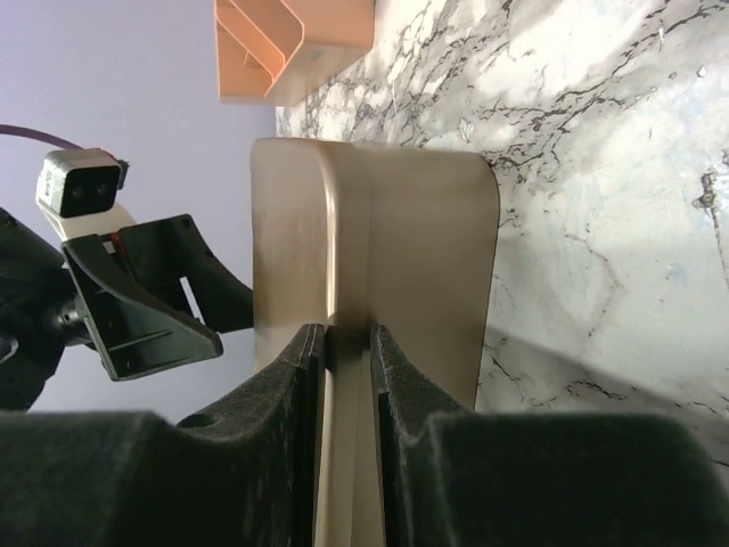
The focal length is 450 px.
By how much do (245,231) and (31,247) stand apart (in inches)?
17.59

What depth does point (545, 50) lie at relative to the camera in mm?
128

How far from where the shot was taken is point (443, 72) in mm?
186

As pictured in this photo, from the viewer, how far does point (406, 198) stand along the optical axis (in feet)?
0.459

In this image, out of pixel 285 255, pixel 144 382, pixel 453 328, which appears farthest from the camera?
pixel 144 382

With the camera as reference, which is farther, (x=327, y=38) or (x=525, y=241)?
(x=327, y=38)

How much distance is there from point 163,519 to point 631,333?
0.106 meters

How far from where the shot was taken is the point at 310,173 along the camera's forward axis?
0.484 ft

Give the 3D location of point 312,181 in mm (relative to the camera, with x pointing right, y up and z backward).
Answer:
(-18, 31, -145)

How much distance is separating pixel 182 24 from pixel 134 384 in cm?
60.5

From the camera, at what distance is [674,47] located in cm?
9.2

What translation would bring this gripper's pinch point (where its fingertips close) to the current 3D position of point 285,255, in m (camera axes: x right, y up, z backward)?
(-0.031, 0.029, -0.048)

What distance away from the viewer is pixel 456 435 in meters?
0.032

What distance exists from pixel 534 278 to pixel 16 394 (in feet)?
1.383

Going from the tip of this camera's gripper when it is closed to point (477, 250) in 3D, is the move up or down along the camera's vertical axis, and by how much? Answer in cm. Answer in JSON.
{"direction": "up", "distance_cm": 2.9}

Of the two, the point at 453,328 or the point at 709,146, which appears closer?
the point at 709,146

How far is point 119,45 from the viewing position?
26.85 inches

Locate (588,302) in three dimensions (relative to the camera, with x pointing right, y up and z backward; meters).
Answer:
(0.058, -0.007, -0.118)

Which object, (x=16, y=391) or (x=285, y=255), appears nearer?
(x=285, y=255)

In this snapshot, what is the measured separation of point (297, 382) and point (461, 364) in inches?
3.57

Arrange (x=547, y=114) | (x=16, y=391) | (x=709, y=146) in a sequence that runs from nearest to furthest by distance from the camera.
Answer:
1. (x=709, y=146)
2. (x=547, y=114)
3. (x=16, y=391)

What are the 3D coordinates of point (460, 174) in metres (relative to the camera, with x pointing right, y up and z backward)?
(0.031, 0.034, -0.150)

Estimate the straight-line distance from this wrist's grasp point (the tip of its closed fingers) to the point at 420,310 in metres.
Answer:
0.026

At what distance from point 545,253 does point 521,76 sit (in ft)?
0.185

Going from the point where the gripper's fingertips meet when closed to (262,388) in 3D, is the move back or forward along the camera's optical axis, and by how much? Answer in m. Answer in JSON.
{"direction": "back", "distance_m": 0.059}

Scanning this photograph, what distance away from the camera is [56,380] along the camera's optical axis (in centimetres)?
73.5

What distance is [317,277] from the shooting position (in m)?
0.149
